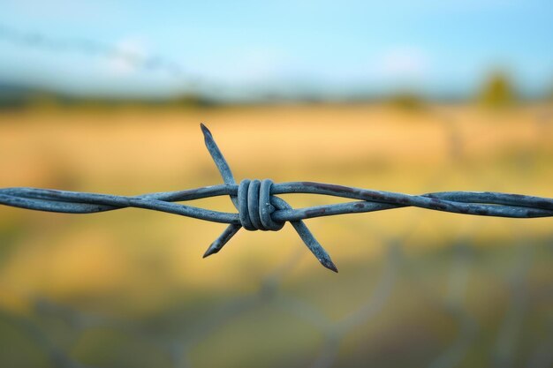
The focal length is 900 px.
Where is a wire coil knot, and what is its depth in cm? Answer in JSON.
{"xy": [256, 206], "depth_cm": 18.6}
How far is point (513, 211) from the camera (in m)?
0.184
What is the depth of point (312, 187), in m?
0.187
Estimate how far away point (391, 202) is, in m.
0.185
